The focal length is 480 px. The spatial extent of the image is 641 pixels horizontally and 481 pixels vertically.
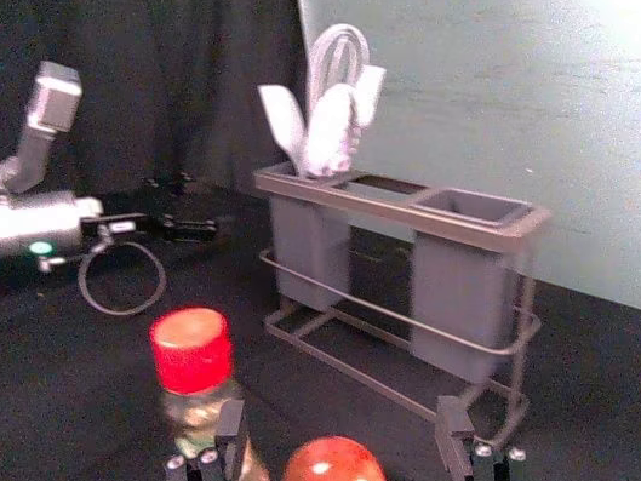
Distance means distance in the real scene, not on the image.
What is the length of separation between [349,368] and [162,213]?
9.37 inches

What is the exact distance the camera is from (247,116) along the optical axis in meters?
1.023

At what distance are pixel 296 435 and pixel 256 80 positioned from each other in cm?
81.0

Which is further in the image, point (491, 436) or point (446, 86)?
point (446, 86)

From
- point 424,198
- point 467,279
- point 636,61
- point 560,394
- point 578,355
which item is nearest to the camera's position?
point 467,279

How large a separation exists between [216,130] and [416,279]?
0.773 metres

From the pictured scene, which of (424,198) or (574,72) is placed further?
(574,72)

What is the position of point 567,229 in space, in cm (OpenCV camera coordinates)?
(41.2, -1.8, 80.3)

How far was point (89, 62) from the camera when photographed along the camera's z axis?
0.805m

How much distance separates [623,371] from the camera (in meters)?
0.401

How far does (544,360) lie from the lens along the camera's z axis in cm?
42.0

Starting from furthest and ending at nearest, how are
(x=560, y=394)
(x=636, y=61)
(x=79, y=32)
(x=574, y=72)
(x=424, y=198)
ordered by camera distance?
(x=79, y=32) → (x=574, y=72) → (x=636, y=61) → (x=560, y=394) → (x=424, y=198)

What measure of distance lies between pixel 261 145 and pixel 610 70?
2.149ft

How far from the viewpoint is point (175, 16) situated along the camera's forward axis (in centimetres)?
87.5

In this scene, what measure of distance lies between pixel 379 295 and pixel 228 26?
693 mm

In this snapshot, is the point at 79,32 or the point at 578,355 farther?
the point at 79,32

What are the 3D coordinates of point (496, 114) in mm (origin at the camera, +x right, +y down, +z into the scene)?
(300, -216, 820)

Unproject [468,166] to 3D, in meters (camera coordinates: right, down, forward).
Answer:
(0.273, -0.137, 0.887)

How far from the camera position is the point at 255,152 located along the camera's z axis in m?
1.052

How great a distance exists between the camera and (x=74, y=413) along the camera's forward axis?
38.7 centimetres

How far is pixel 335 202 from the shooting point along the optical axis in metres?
0.355

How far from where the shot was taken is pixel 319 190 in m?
0.362

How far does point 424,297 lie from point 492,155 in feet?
1.947
